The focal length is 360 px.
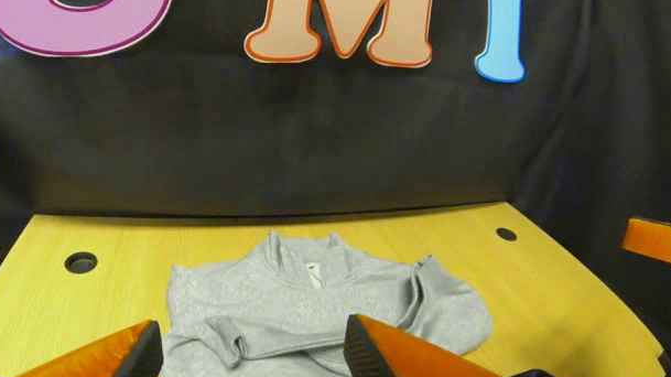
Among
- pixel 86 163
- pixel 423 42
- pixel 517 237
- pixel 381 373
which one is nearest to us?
pixel 381 373

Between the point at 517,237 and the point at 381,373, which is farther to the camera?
the point at 517,237

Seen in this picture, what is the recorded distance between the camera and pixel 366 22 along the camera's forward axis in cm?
45.3

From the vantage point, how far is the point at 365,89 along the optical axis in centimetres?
51.8

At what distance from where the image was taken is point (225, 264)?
468 millimetres

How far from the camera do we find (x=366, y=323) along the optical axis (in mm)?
139

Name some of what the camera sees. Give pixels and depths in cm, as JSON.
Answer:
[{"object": "grey sweatshirt", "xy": [278, 314], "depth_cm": 40.9}]

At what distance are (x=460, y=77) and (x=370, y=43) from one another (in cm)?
19.8

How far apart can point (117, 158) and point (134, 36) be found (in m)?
0.202

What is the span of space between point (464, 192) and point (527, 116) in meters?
0.242

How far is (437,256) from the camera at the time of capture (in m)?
0.592

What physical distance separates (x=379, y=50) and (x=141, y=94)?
346 millimetres

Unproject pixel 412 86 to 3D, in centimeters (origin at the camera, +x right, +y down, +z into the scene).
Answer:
(13.2, -18.4, 54.7)

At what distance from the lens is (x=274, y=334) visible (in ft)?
1.245

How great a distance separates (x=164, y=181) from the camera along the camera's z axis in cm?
48.4

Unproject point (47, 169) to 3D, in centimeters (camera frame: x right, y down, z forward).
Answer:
(-42.4, -2.9, 39.8)

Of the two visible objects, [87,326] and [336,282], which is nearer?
[87,326]

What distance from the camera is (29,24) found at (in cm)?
26.9
